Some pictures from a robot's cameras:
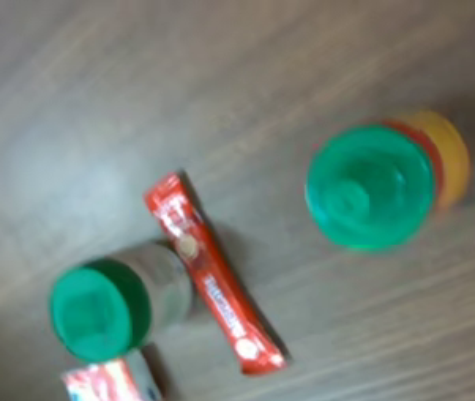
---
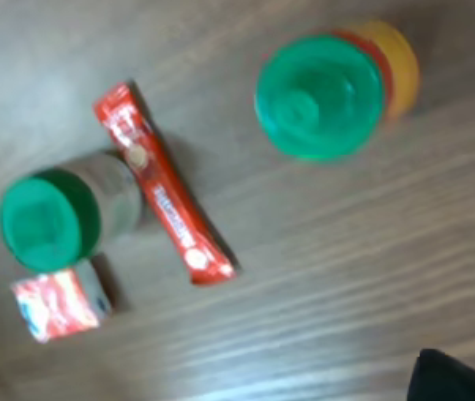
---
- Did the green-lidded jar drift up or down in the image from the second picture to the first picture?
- Down.
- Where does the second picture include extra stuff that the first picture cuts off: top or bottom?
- Bottom.
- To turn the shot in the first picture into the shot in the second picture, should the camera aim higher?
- No.
